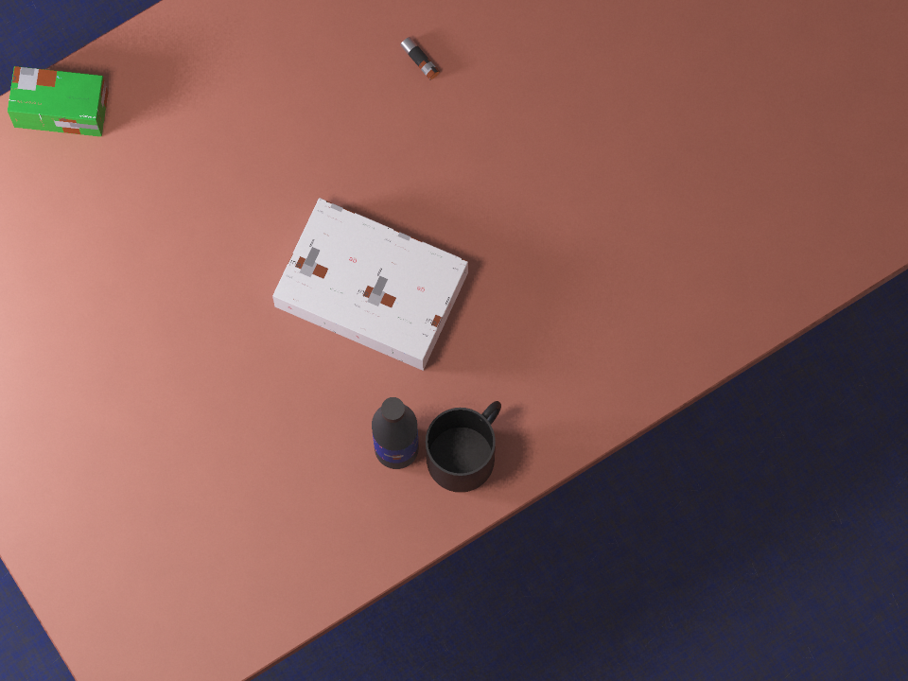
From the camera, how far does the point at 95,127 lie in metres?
4.535

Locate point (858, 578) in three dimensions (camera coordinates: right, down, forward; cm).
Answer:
(65.2, 38.3, 534.2)

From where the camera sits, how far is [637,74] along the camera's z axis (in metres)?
4.596

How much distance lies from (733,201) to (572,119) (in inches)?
9.83

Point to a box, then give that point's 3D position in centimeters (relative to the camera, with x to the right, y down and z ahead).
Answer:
(371, 284), at (-11.1, -7.6, 446.2)

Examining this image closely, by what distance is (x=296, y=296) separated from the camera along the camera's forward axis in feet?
14.627

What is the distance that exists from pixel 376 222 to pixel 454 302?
0.501ft

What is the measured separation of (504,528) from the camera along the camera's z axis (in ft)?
17.602

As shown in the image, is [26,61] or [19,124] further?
[26,61]

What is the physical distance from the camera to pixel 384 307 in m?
4.454

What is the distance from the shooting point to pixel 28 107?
4.510 m

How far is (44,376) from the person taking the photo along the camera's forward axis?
14.738 feet

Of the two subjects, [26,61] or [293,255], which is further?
[26,61]

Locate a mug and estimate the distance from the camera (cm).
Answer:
(462, 447), 446.1 cm

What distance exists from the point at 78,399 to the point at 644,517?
122.1cm

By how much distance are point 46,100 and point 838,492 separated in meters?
1.570

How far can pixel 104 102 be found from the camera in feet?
14.979

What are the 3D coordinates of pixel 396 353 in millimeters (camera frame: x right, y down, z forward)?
(-77, 17, 4461)
